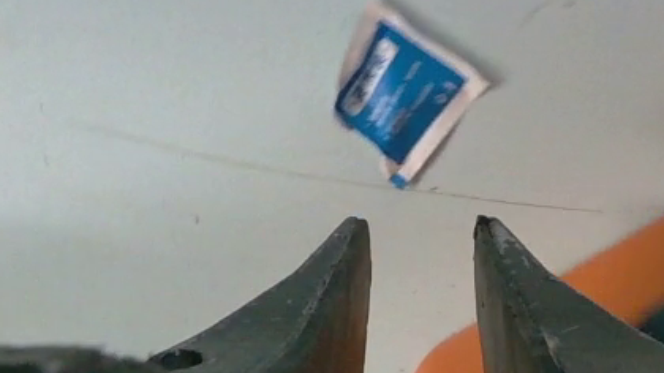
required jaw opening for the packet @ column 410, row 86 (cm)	4
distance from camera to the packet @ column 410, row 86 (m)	0.23
